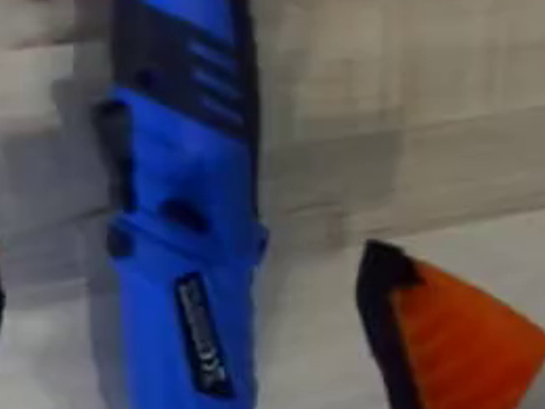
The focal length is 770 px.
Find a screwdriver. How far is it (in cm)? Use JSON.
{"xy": [175, 185], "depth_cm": 23.5}
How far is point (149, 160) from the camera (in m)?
0.23
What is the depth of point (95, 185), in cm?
26.8
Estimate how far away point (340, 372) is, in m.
0.33
